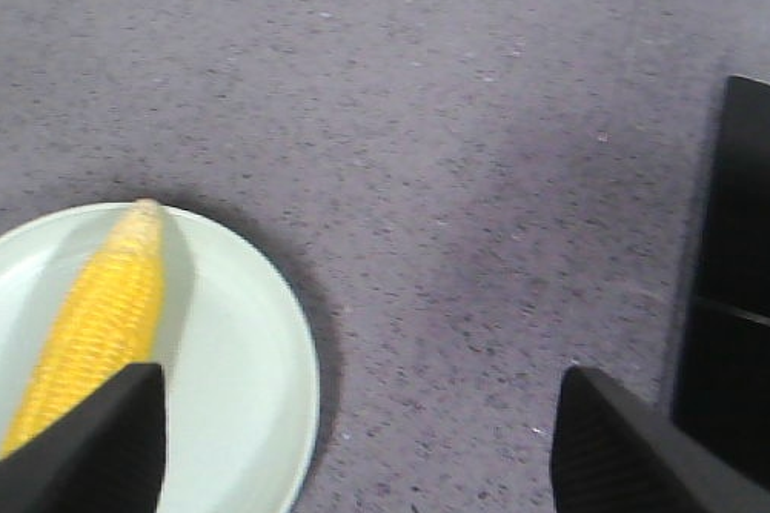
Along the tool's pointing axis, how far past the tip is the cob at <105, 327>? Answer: 0.199 meters along the approach axis.
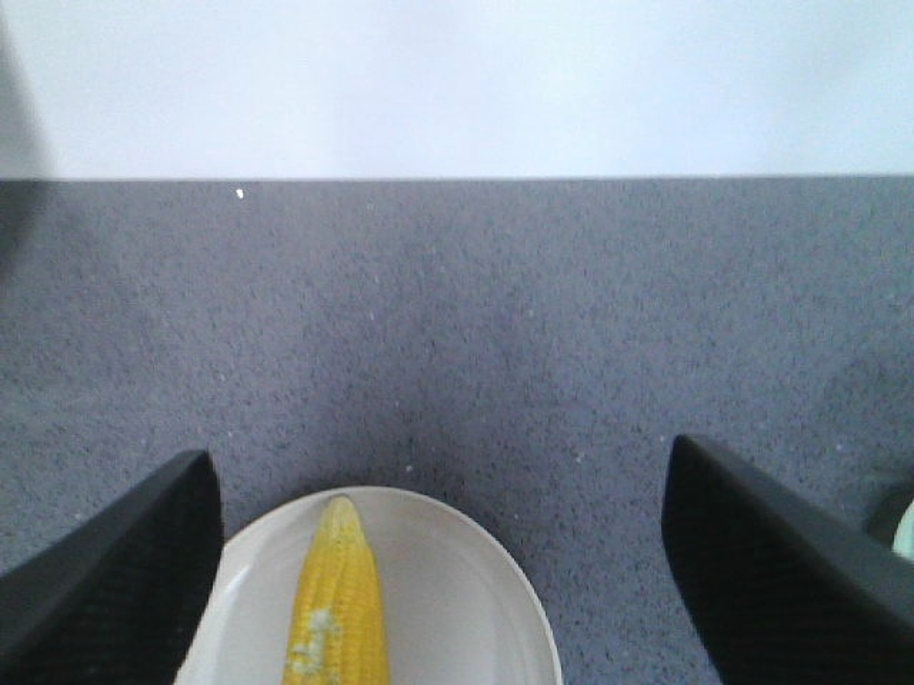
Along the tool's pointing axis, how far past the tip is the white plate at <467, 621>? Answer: 0.179 meters along the approach axis.
